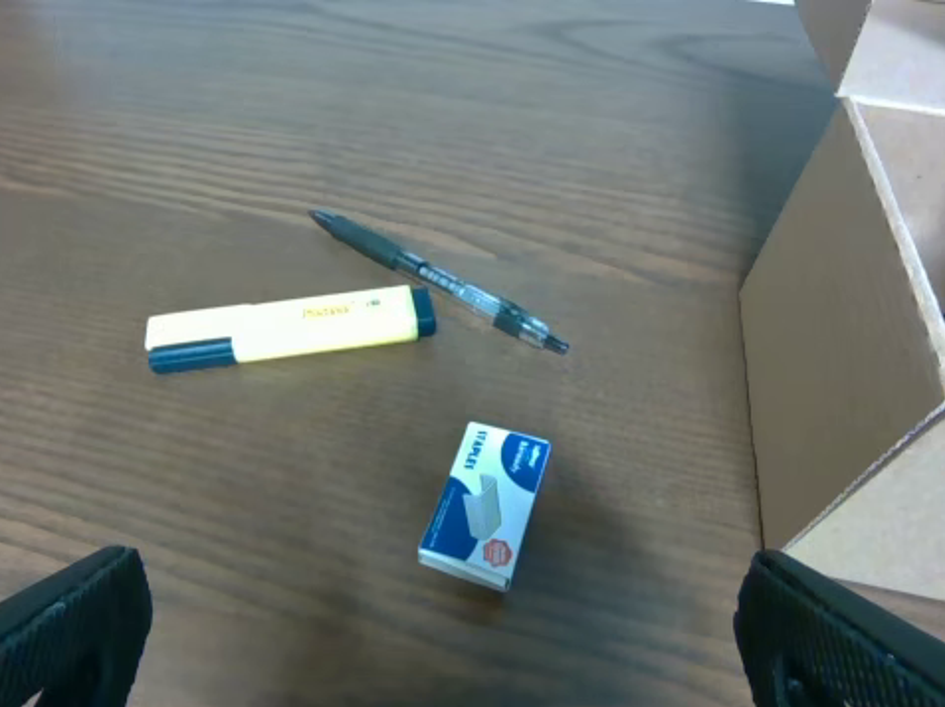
### What's the grasp width for the highlighter at (369, 317) in cm?
2.3

### how long is the highlighter at (369, 317) actually, not in the image
Use cm.
11.6

